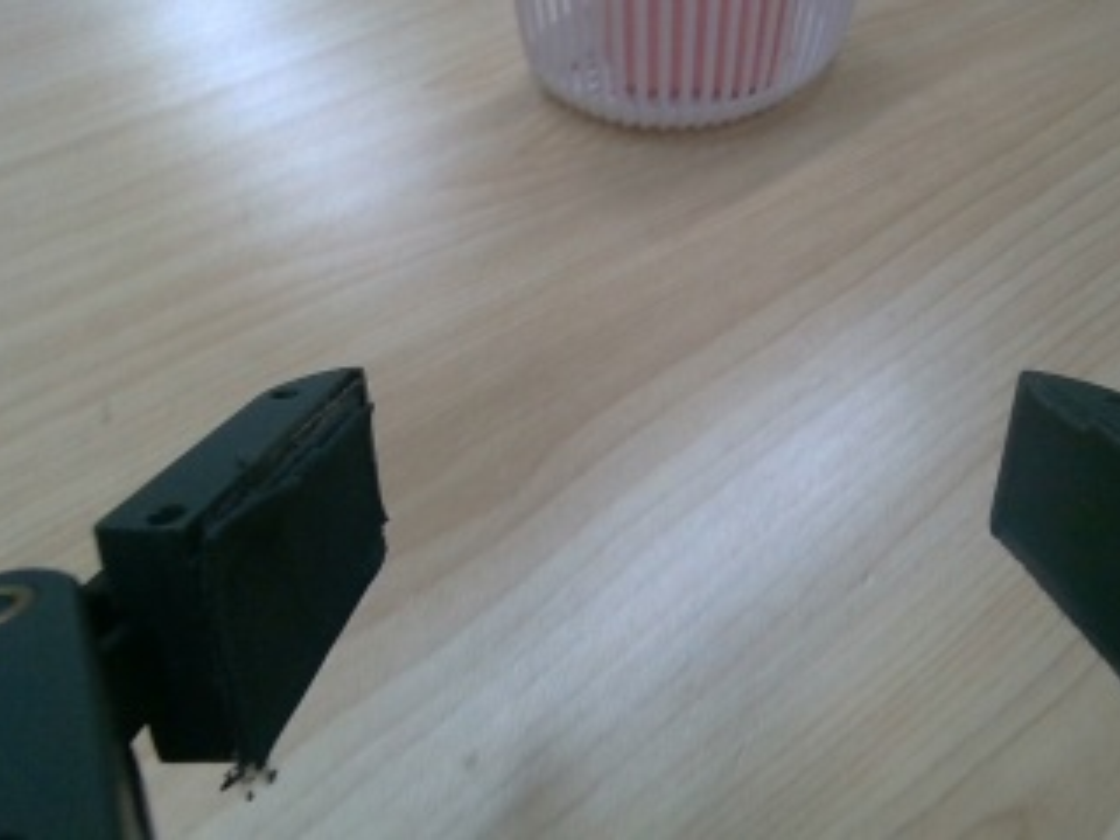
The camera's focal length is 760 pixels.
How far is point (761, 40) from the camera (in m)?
0.243
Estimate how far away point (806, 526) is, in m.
0.186
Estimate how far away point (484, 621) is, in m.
0.172
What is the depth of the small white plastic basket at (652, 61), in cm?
26.6
